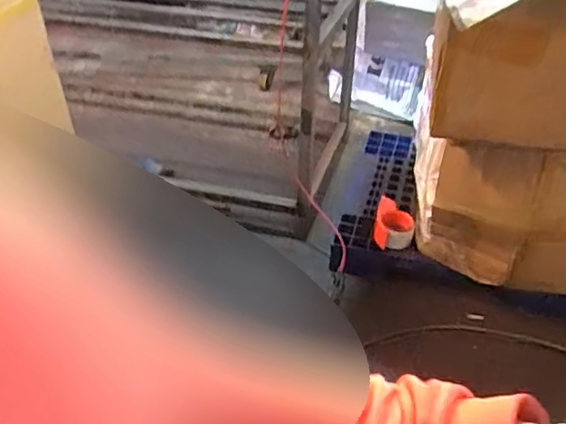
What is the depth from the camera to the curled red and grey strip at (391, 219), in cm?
152.7
